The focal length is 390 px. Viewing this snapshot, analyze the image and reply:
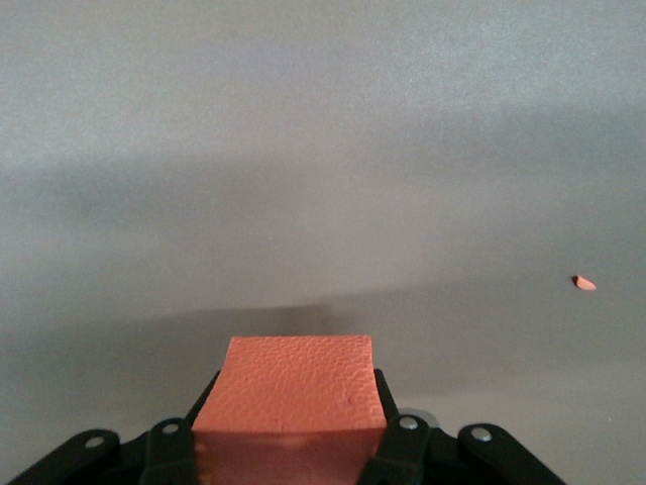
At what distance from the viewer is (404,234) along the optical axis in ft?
0.701

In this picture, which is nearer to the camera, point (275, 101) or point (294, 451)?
point (294, 451)

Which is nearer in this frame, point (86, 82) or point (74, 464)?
point (74, 464)

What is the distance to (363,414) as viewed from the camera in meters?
0.128

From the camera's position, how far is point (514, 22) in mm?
185

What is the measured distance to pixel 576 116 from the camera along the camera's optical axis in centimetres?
19.8

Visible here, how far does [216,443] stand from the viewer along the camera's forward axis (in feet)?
0.394

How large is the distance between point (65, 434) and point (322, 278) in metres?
0.187

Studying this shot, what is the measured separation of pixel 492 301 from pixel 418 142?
0.101 metres

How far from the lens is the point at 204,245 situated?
0.208 m

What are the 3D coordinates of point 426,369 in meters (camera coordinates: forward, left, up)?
(0.237, -0.061, -0.076)

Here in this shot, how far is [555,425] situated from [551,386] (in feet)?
0.100

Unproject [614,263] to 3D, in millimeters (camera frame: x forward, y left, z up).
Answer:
(220, -164, -11)

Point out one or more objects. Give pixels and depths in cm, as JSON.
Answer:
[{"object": "tiny orange crumb", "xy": [584, 284], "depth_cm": 21.8}, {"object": "orange block", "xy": [293, 376], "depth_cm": 14.9}]

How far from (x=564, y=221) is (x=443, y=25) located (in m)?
0.122

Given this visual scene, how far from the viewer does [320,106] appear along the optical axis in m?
0.194

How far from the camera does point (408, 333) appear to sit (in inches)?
9.05

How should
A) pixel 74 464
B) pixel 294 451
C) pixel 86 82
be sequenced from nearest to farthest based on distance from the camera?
pixel 74 464 < pixel 294 451 < pixel 86 82
